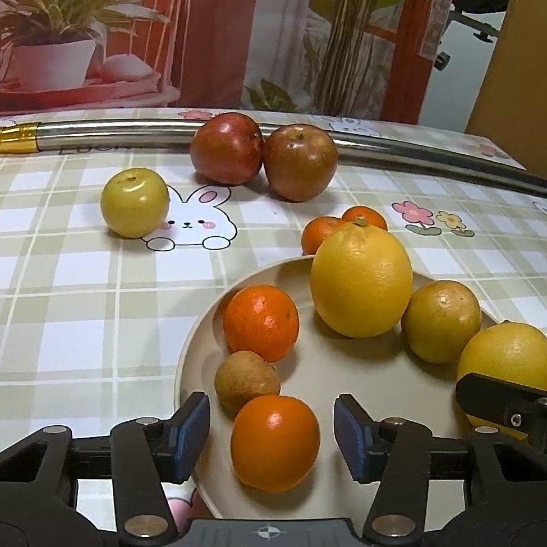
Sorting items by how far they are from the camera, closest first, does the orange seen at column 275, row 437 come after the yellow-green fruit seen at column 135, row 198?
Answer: no
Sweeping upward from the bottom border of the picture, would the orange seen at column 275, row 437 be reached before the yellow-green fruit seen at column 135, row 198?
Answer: yes
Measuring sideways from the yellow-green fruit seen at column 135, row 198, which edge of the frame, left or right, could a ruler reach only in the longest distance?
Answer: right
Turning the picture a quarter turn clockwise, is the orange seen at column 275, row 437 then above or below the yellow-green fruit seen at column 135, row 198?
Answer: below
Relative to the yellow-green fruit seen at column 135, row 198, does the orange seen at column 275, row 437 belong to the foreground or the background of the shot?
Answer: the foreground
